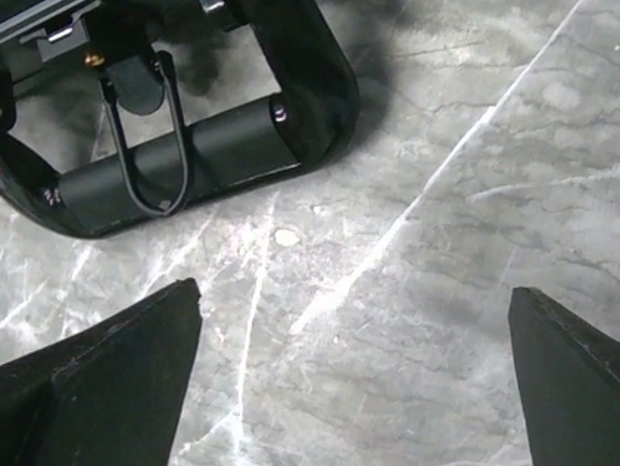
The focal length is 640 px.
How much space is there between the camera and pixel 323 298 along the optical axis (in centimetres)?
21.6

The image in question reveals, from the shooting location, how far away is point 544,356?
0.377ft

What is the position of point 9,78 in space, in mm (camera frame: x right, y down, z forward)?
(-97, -50, 217)

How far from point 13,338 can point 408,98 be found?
198 mm

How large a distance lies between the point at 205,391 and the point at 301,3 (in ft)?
0.480

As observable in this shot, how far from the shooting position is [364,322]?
211 millimetres

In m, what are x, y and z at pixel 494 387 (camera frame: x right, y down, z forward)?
(0.058, 0.048, 0.195)

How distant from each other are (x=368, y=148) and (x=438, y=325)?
0.060 metres

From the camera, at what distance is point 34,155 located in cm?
23.2

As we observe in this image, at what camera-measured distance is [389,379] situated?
211 mm

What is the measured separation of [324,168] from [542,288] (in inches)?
3.05

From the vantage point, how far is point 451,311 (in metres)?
0.197

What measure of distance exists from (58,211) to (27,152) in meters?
0.023

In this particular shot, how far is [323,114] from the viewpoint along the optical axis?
0.615 feet

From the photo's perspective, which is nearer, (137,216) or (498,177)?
(498,177)

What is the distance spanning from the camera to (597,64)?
167mm

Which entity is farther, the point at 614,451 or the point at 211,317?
the point at 211,317

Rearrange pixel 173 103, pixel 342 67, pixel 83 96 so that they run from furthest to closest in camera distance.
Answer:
pixel 83 96 > pixel 173 103 > pixel 342 67

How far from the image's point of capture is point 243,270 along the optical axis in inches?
8.98

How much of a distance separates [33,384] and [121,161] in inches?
5.04

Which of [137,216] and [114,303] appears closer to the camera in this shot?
[137,216]

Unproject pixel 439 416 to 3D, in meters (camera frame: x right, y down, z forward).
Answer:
(0.042, 0.059, 0.205)

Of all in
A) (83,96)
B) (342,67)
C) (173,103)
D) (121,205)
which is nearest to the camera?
(342,67)
